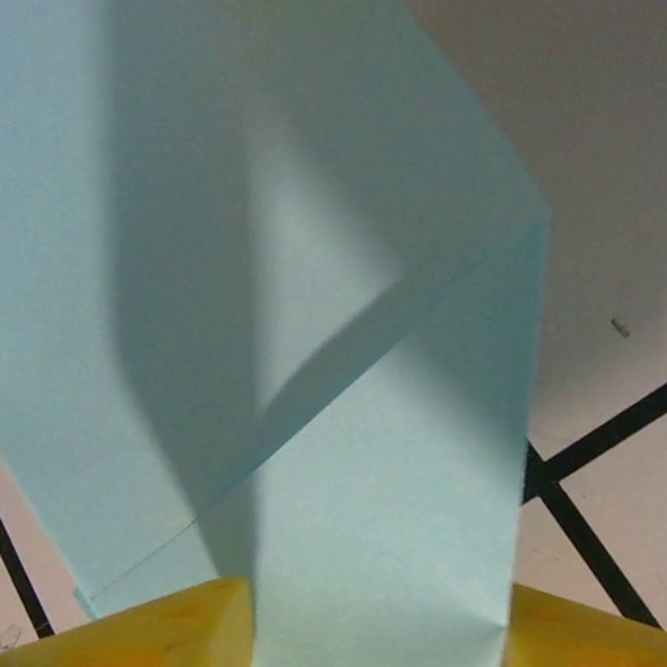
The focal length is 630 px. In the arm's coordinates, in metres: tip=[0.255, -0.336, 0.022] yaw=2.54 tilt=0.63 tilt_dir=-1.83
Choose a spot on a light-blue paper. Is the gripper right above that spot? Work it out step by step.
Light-blue paper: at (215, 251)
Spot straight below the gripper: (377, 591)
Offset right in the picture ≈ -0.034 m
Offset up in the picture ≈ 0.063 m
Picture right, in the arm's axes = (cos(yaw), sin(yaw)) = (cos(2.54), sin(2.54)) = (-0.824, 0.566)
Picture up, in the arm's axes = (-sin(yaw), cos(yaw)) = (-0.566, -0.824)
Move = offset right × picture right + offset up × picture up = -0.034 × (-0.824, 0.566) + 0.063 × (-0.566, -0.824) = (-0.008, -0.071) m
Goal = tip + move = (0.255, -0.336) + (-0.008, -0.071) = (0.247, -0.407) m
Distance to move = √((-0.008)² + (-0.071)²) = 0.071 m
Lined up (within 0.02 m)? 0.071 ≥ 0.02, so no
